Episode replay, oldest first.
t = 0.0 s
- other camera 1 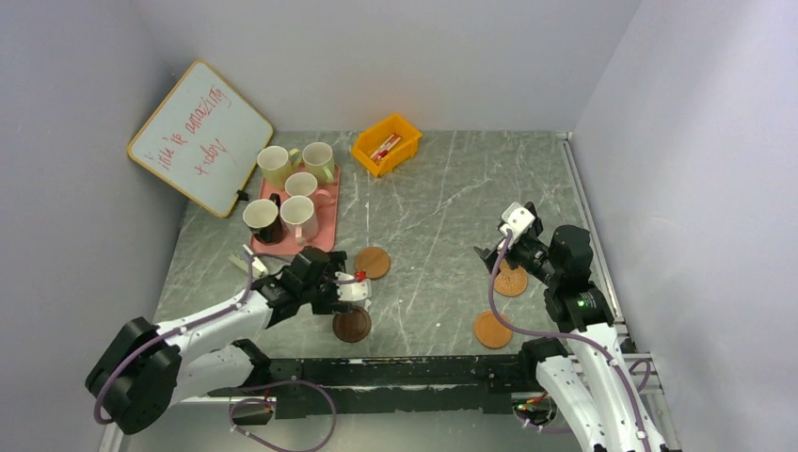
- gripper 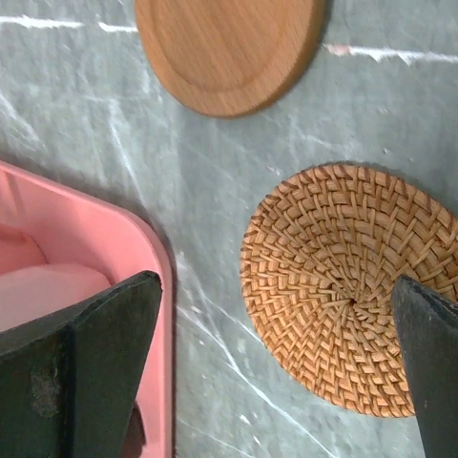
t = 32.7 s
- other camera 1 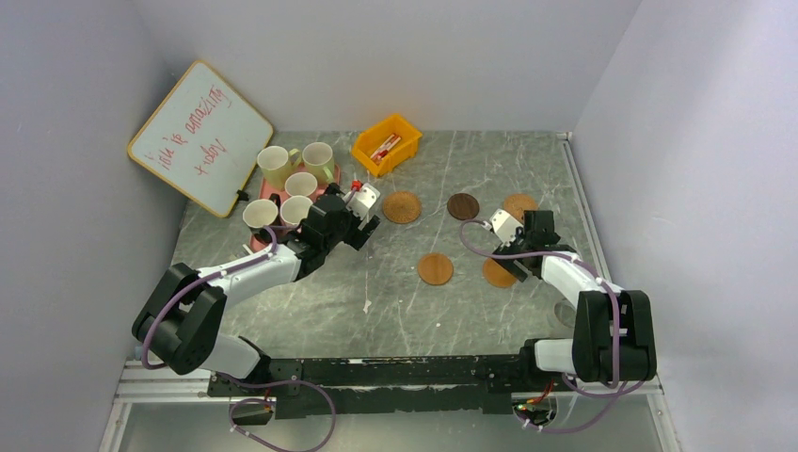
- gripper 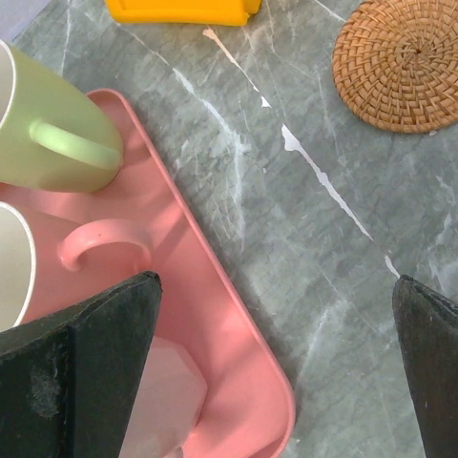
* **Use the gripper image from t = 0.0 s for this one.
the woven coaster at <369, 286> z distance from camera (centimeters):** 15.8
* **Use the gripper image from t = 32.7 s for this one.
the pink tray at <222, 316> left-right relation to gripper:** left
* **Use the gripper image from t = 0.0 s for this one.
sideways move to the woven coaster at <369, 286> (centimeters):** right 3.6
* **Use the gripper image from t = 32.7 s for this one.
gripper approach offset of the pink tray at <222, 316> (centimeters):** 4.6
